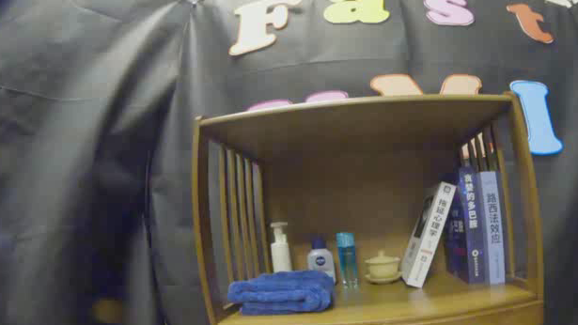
What's the extra depth of the pale lidded cup at [382, 267] beyond the desk at [433, 300]?
approximately 184 mm

Find the depth of the folded blue towel at [282, 292].
approximately 481 mm

is the spot at pixel [510, 295] closer than 700 mm to the camera
(yes/no)
yes

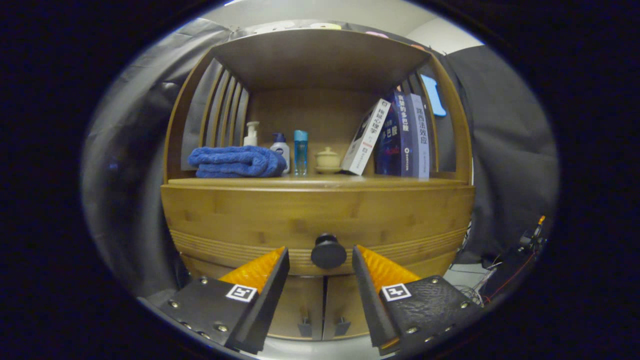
What's the extra depth of the spot at pixel [313, 122] beyond the spot at pixel [395, 229]?
approximately 335 mm

Find the depth of the closed drawer at [315, 220].
approximately 203 mm

is the spot at pixel [430, 186] closer than 100 mm to the camera
(yes/no)
no

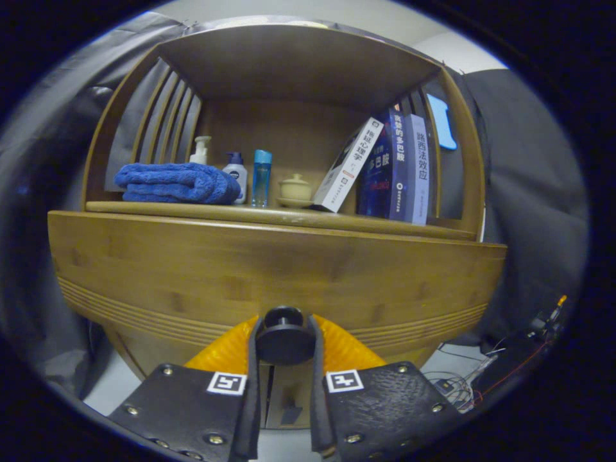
Find the depth of the spot at pixel [460, 225].
approximately 266 mm

is the small lidded pot at [295, 188] closer than 200 mm to the camera
(yes/no)
no

